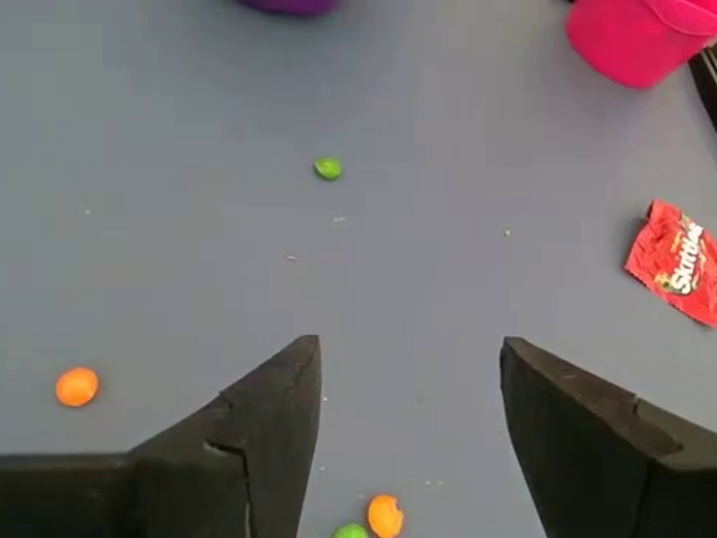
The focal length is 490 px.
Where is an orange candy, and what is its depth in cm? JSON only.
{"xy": [78, 381], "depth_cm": 18.6}
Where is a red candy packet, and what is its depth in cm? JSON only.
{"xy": [680, 260], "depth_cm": 33.2}
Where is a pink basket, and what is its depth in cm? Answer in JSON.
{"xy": [637, 38], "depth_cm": 40.8}
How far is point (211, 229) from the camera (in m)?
0.241
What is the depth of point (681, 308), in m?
0.322
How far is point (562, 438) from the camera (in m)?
0.079
